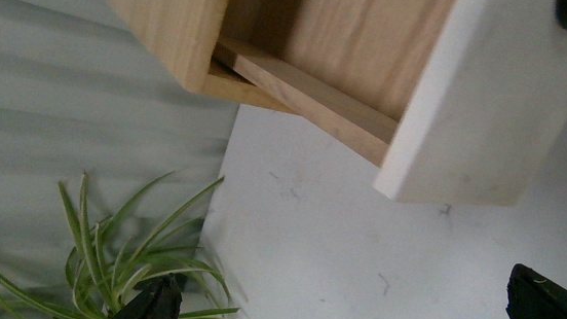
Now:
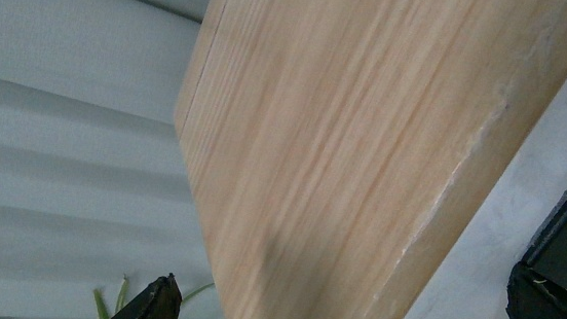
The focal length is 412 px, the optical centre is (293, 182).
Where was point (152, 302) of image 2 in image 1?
on the gripper
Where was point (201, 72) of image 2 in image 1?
out of view
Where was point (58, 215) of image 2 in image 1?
[16, 112]
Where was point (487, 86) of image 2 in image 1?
out of view
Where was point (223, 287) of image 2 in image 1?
[156, 42]
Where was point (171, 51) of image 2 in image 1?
out of view
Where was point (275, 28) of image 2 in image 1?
out of view
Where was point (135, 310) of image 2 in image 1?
on the gripper
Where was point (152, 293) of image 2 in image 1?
on the gripper
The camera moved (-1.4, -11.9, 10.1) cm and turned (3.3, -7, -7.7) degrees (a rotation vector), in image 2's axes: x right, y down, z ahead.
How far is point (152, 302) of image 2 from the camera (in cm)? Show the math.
In image 1: it moves with the camera, so can't triangulate
Depth by eye ~ 8.6 cm
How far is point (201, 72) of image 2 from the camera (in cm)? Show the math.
In image 1: out of view, so can't triangulate
Depth by eye ~ 26.3 cm
